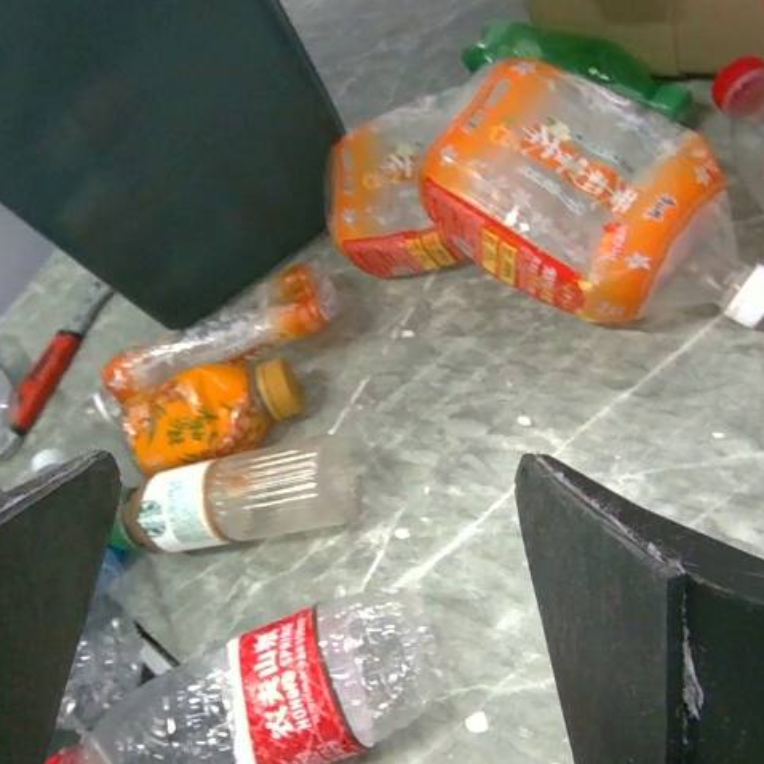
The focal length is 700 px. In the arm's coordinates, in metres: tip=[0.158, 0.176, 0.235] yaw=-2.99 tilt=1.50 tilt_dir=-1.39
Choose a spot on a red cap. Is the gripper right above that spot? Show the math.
Red cap: pixel (747, 64)
Spot straight below the gripper: (573, 683)
Error right in the picture: about 0.169 m
Error up in the picture: about 0.307 m
Picture right, in the arm's axes = (cos(yaw), sin(yaw)) = (cos(-2.99), sin(-2.99)) = (-0.989, -0.151)
Picture up, in the arm's axes = (-sin(yaw), cos(yaw)) = (0.151, -0.989)
Move = error right * picture right + error up * picture up = 0.169 * (-0.989, -0.151) + 0.307 * (0.151, -0.989) = (-0.121, -0.329) m
Goal = tip + move = (0.158, 0.176) + (-0.121, -0.329) = (0.037, -0.153) m
Distance to move = sqrt((-0.121)^2 + (-0.329)^2) = 0.351 m
Lined up (within 0.02 m)? 0.351 >= 0.02, so no
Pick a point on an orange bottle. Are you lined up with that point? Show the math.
Orange bottle: pixel (197, 419)
Spot straight below the gripper: (573, 683)
Error right in the picture: about -0.200 m
Error up in the picture: about 0.173 m
Picture right, in the arm's axes = (cos(yaw), sin(yaw)) = (cos(-2.99), sin(-2.99)) = (-0.989, -0.151)
Picture up, in the arm's axes = (-sin(yaw), cos(yaw)) = (0.151, -0.989)
Move = error right * picture right + error up * picture up = -0.200 * (-0.989, -0.151) + 0.173 * (0.151, -0.989) = (0.224, -0.141) m
Goal = tip + move = (0.158, 0.176) + (0.224, -0.141) = (0.382, 0.035) m
Distance to move = sqrt(0.224^2 + (-0.141)^2) = 0.265 m
Lined up (within 0.02 m)? 0.265 >= 0.02, so no
